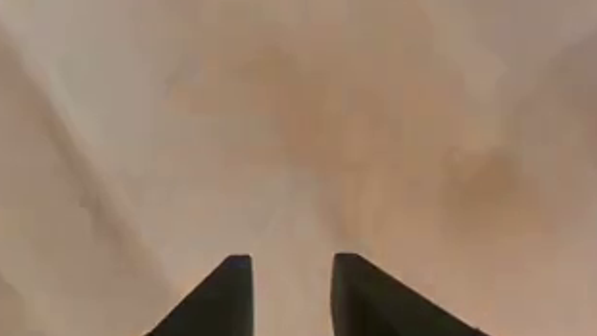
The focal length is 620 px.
1. Estimate how far the point at (206,139) lies from the point at (382,83) in the physical scene.
A) 45 mm
B) 94 mm
A
2. Depth reading at the point at (340,58)?
A) 216 mm
B) 312 mm
C) 149 mm
D) 452 mm
C
3. How far does the point at (367,283) lie from the point of view of this shot?
A) 167 mm
B) 302 mm
C) 548 mm
D) 92 mm
D
4. Estimate the camera's range to the point at (576,50).
A) 235 mm
B) 143 mm
B
5. What's the depth to the point at (206,139)?
A) 156 mm
B) 107 mm
A
6. how far away is the point at (382,83) from the camera in this shot
A) 268 mm
B) 484 mm
C) 149 mm
D) 872 mm
C
